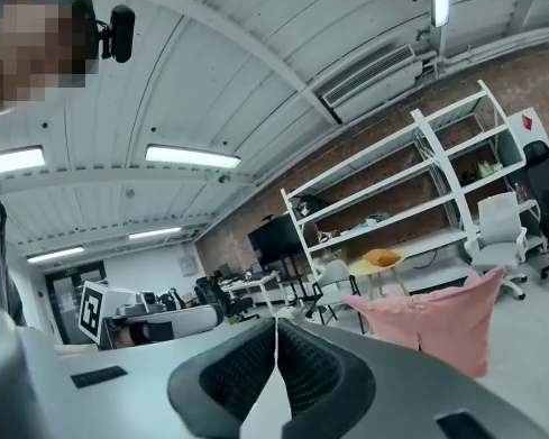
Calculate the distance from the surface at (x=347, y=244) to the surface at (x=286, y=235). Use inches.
39.6 in.
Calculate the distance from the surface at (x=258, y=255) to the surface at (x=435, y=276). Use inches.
111.4 in.
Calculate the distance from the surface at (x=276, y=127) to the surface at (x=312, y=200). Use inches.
48.8 in.
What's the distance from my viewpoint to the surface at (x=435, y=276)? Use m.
1.454 m.
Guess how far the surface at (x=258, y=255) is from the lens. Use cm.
324.5 cm.
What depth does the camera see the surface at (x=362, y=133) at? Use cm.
231.7 cm.
